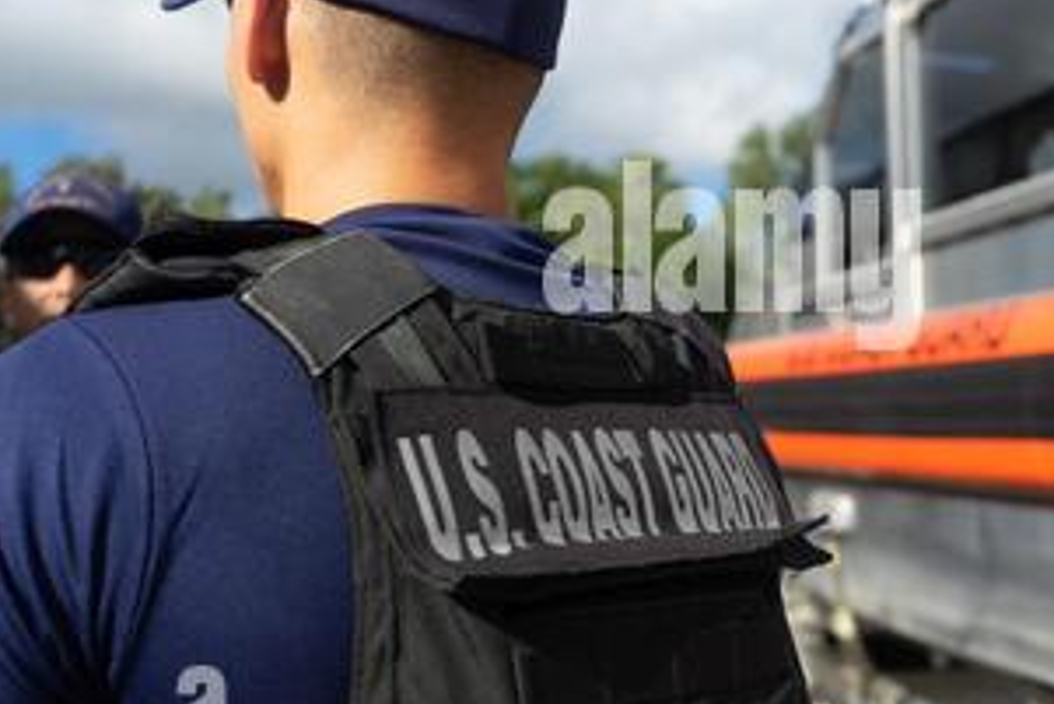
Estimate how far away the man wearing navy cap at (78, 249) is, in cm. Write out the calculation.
Edges: (133, 191), (5, 320)
Actual size ≈ 32.3 cm
Size in the image = √((133 − 5)² + (320 − 191)²) = 182 px
Focal length ≈ 1530 px
Distance = focal length × actual size / size in the image = 1530 × 32.3 / 182 = 271.5 cm
